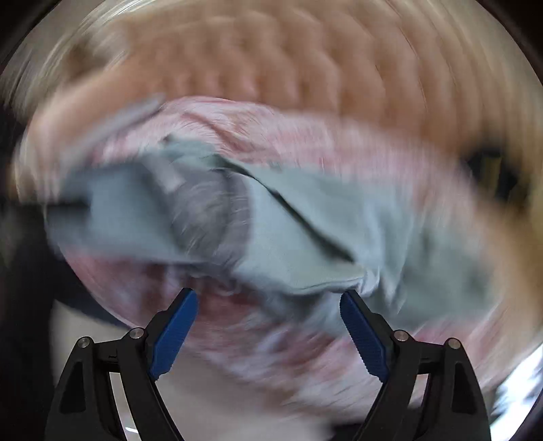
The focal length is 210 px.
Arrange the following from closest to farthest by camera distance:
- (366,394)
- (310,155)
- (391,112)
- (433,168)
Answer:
1. (366,394)
2. (310,155)
3. (433,168)
4. (391,112)

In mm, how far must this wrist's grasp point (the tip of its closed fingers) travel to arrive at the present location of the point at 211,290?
73

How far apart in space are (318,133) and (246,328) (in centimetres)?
37.5

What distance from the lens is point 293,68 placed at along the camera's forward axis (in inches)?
18.09

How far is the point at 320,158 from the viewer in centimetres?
31.2

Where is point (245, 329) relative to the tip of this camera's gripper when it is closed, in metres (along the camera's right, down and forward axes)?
(-0.019, 0.044, 0.032)

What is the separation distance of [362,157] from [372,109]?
307 millimetres

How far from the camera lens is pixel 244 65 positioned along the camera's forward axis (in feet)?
1.588

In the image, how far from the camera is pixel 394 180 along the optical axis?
0.292m

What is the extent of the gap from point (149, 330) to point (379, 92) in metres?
0.677

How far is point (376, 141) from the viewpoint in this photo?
39.9 cm

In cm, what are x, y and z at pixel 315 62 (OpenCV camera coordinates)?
(13.6, -47.4, 43.0)

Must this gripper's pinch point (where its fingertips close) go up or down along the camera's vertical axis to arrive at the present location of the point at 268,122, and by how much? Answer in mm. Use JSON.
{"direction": "up", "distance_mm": 284}

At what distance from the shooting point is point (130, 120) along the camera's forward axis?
1.226 ft

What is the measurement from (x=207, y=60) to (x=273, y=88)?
24.7cm

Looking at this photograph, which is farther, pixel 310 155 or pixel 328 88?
pixel 328 88

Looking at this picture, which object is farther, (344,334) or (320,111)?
(320,111)

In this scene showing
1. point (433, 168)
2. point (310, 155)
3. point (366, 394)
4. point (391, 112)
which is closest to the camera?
point (366, 394)

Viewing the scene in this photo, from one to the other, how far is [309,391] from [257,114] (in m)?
0.538

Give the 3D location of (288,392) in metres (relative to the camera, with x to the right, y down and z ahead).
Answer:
(0.018, 0.133, 0.137)

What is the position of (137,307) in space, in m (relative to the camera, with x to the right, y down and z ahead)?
(-0.136, 0.078, 0.179)

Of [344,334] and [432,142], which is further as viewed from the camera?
[432,142]

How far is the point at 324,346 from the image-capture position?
0.148 m

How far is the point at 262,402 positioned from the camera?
0.443 ft

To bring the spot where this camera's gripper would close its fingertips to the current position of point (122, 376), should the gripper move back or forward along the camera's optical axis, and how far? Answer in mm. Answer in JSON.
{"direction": "back", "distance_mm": 87}

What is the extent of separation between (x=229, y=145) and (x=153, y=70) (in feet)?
2.013

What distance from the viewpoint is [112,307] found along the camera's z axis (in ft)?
0.599
